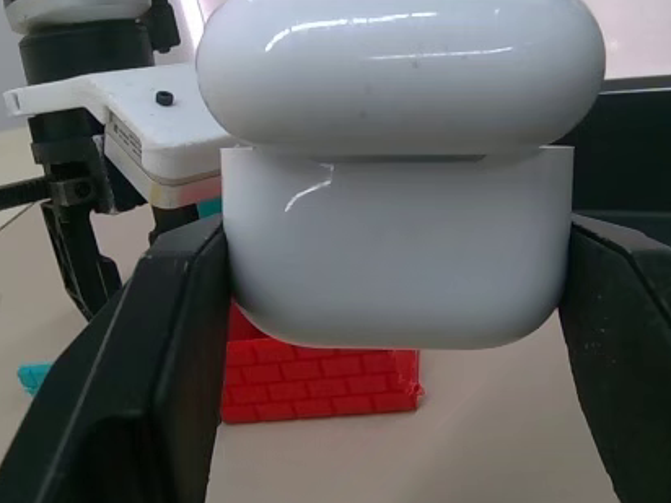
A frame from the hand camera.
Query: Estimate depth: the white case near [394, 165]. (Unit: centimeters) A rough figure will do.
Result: Roughly 8cm.
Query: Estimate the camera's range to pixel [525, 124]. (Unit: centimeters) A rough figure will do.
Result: Looks like 8cm.
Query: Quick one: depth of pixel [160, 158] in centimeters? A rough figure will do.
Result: 17cm, roughly.
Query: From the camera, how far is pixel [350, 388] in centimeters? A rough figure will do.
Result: 22cm or so.
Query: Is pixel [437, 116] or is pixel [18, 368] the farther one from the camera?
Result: Pixel [18, 368].
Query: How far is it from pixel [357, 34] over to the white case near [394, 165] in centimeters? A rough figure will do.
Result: Somewhere around 2cm.
